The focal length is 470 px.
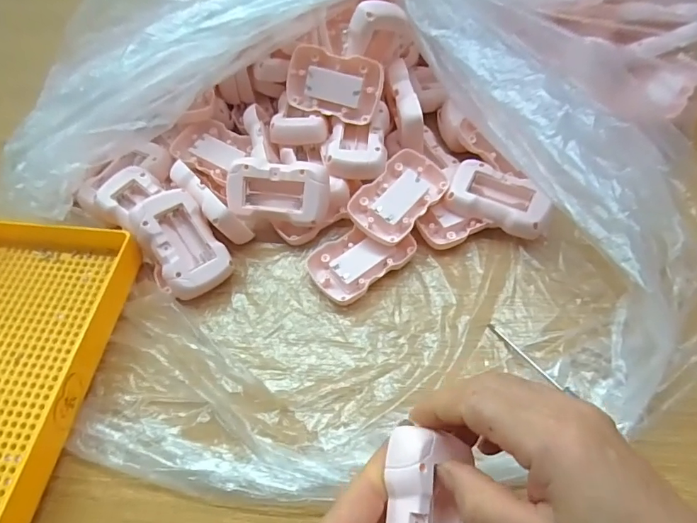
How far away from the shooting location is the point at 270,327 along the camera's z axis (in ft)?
1.23

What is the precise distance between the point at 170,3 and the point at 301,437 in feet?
1.33

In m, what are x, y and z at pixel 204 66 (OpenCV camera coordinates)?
(-0.126, -0.171, 0.408)

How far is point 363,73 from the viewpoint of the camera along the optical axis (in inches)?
16.01

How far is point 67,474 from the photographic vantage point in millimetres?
322

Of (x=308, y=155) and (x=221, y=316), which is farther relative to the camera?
(x=308, y=155)

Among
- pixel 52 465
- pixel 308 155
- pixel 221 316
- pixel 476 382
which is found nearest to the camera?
pixel 476 382

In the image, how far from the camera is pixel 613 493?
0.583ft

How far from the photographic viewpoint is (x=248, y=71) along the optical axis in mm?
469

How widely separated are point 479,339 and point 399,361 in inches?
2.56

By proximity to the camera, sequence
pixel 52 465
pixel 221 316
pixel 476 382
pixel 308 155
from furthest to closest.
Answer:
pixel 308 155 > pixel 221 316 > pixel 52 465 > pixel 476 382

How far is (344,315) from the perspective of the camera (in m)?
0.38

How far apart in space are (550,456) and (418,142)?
296mm

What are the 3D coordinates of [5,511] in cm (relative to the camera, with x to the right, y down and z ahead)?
(-20.4, 14.8, 27.7)

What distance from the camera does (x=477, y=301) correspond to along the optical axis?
1.215 ft

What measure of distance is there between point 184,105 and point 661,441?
45.4 centimetres

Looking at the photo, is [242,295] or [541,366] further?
[242,295]

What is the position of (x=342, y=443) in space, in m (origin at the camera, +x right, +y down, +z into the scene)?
(-0.004, 0.125, 0.320)

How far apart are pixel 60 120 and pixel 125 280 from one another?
141mm

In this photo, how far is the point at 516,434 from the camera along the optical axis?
196mm

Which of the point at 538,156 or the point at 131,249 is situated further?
the point at 131,249

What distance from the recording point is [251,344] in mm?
368

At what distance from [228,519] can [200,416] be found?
2.69 inches
